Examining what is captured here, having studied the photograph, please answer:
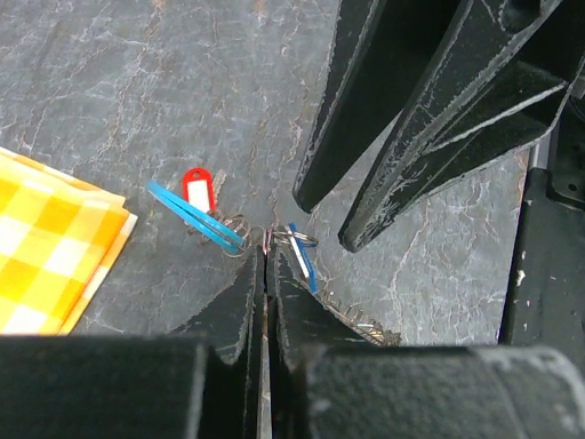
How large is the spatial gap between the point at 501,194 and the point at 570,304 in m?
0.09

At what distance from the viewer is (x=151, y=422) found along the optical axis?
30 mm

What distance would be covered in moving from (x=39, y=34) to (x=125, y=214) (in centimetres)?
22.8

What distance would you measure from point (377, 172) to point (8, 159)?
1.030ft

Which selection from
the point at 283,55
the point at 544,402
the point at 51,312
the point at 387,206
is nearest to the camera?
the point at 544,402

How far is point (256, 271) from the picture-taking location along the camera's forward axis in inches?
4.78

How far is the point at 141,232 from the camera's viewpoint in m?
0.31

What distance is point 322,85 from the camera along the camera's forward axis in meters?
0.39

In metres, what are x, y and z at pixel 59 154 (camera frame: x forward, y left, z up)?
(0.339, 0.181, 0.050)

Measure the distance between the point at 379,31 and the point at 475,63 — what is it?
3.2 centimetres

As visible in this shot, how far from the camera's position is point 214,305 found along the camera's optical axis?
0.10 meters

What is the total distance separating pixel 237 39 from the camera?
1.333ft

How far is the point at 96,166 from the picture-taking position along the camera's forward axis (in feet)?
1.10

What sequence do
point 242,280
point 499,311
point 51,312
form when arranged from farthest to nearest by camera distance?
point 499,311 > point 51,312 > point 242,280

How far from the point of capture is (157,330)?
0.28m

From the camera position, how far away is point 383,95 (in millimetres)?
151

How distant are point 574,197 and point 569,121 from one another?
2.84 inches

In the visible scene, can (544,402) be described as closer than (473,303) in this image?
Yes

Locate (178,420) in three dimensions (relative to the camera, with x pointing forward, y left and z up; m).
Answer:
(0.031, 0.008, -0.014)

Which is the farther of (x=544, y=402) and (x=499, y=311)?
(x=499, y=311)

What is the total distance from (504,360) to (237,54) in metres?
0.40

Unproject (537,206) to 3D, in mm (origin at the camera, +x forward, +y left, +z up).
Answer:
(342, -184, 10)

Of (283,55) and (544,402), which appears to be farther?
(283,55)
